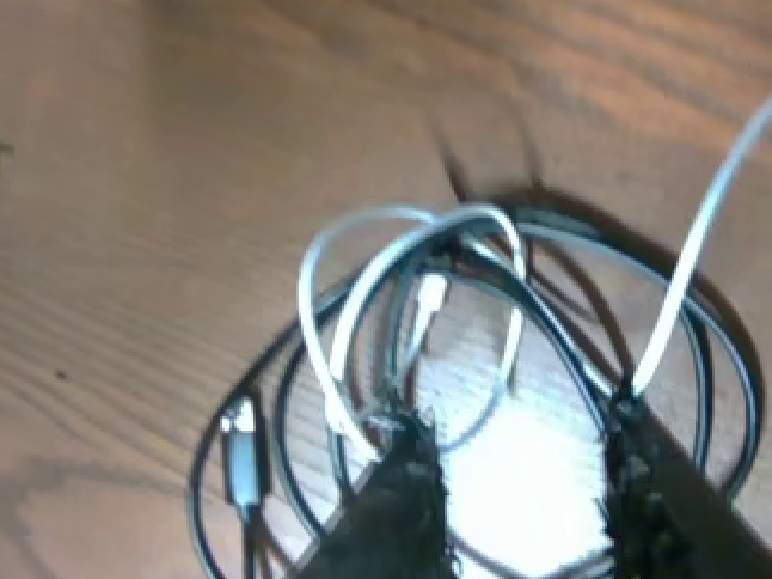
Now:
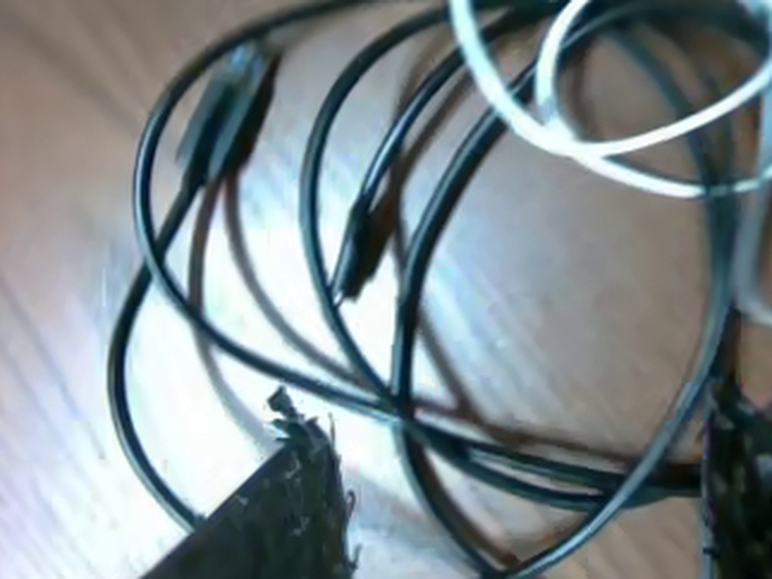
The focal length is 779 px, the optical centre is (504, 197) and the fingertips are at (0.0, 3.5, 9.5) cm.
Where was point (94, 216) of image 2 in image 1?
[189, 576]
